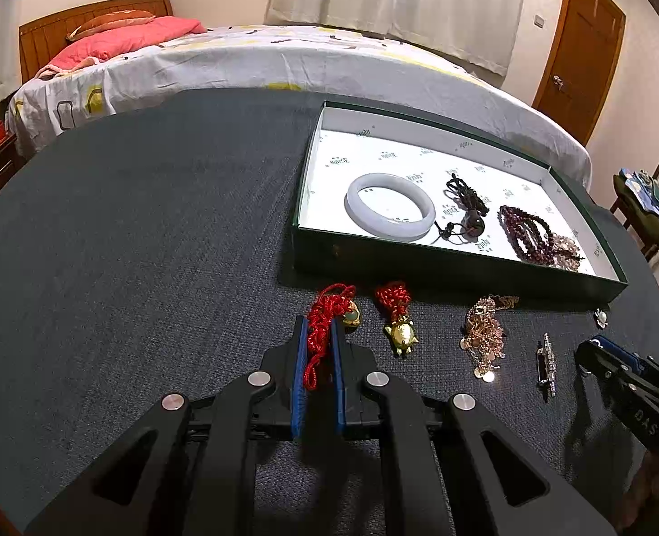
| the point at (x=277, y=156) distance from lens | 9.4 inches. |
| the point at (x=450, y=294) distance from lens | 6.4 inches. |
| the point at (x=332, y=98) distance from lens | 17.0 inches. |
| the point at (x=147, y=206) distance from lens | 7.0 inches. |
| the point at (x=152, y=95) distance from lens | 18.2 inches. |
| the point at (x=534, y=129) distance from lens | 18.0 inches. |
